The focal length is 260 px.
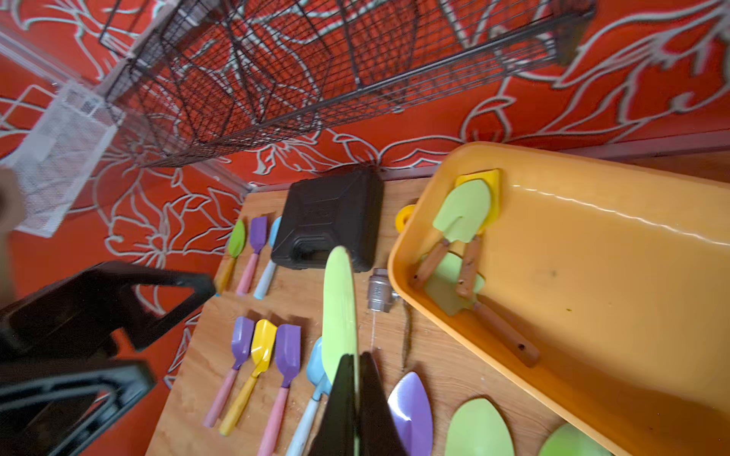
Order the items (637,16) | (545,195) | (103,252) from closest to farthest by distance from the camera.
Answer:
(637,16)
(545,195)
(103,252)

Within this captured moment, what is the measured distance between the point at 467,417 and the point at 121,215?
0.811m

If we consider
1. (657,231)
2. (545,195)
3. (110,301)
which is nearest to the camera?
(110,301)

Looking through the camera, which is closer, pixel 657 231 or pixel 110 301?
pixel 110 301

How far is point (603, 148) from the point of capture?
1.224ft

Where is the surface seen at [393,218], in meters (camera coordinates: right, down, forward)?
(0.072, -0.008, 0.502)

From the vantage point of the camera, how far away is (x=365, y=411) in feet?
0.222

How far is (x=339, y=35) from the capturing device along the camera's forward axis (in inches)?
12.85

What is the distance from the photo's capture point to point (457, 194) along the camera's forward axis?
423 millimetres

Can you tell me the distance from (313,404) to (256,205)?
0.547 meters

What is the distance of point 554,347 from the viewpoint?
1.001ft

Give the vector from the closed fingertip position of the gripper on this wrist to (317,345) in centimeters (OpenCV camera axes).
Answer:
(-7.3, 15.9, 37.2)

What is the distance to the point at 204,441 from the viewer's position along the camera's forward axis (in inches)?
21.23

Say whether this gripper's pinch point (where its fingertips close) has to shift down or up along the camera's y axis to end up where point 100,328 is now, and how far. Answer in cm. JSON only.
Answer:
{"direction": "down", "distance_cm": 2.0}

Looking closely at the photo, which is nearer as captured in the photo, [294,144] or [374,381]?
[374,381]

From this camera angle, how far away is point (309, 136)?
0.545 metres

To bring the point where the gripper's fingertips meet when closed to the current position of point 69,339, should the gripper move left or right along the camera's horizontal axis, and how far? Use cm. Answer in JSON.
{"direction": "left", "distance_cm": 18.3}

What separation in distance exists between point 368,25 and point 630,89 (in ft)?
1.045

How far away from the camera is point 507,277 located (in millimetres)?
358

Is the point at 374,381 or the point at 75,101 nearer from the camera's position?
the point at 374,381

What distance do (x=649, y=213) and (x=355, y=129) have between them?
42.4 centimetres

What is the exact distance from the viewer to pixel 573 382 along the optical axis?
0.286 meters

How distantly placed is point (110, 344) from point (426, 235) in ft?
1.278

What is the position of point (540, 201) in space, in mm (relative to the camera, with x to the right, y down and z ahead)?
(266, -28, 370)

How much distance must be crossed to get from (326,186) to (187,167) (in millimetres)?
473

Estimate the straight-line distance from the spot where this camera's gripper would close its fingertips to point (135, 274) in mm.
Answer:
190

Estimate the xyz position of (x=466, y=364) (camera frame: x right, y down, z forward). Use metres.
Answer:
(0.150, 0.180, 0.349)
